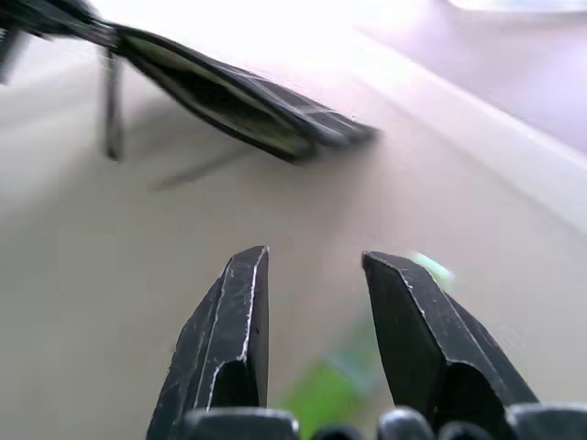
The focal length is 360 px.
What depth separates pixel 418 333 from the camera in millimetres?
65

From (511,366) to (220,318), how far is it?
5.0cm

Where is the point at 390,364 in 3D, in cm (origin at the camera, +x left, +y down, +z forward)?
(-2.2, 3.1, 7.8)

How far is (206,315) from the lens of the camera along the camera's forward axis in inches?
2.59

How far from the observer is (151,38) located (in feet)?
0.731

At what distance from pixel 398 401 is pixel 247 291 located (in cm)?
3.8

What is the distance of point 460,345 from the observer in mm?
61

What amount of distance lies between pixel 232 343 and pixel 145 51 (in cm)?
23.2

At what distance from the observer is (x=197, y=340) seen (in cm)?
6.2

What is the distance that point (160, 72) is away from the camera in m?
0.240

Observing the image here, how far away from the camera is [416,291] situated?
0.233 feet

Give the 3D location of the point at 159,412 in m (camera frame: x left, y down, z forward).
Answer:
(0.020, 0.030, 0.055)

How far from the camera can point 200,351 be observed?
0.060 metres

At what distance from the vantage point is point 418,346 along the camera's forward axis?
6.5 cm

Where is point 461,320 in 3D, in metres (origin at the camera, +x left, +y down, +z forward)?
(-0.031, 0.018, 0.065)
